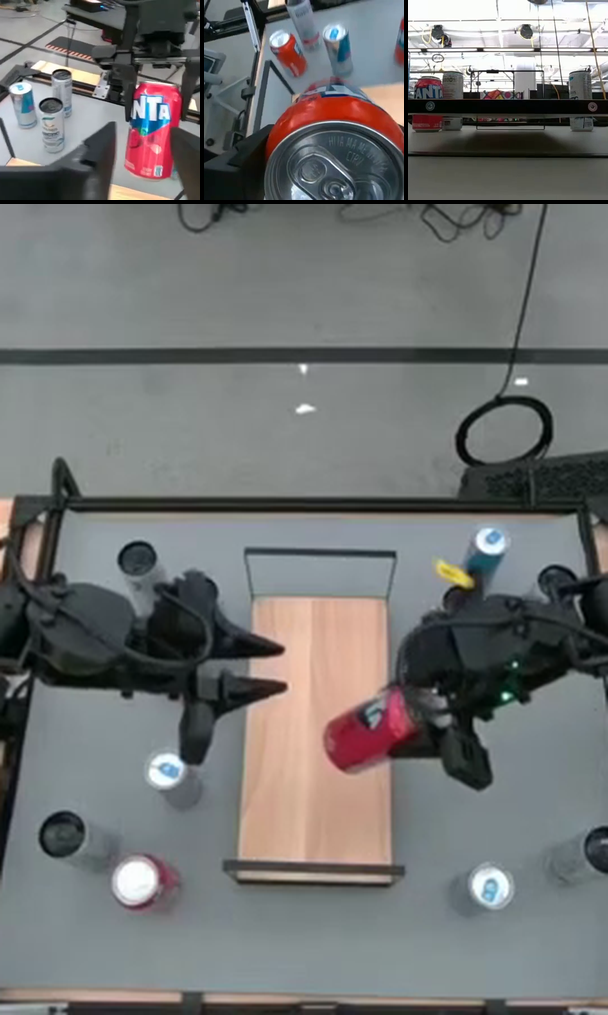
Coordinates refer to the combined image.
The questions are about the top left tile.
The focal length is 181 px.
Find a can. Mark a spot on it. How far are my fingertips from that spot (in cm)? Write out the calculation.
Where the fingertips would meet: at (143, 132), depth ≈ 11.0 cm
Can: at (152, 130), depth ≈ 21.4 cm
Forward = object depth − fingertip depth = 21.4 − 11.0 = 10.4 cm
Right of the fingertips ≈ 2.1 cm
Down from the fingertips ≈ 1.6 cm
Distance = √(forward² + right² + down²) = √(10.4² + 2.1² + 1.6²) = 10.7 cm
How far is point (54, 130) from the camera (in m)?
0.446
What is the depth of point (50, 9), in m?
4.160
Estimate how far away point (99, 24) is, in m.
1.085
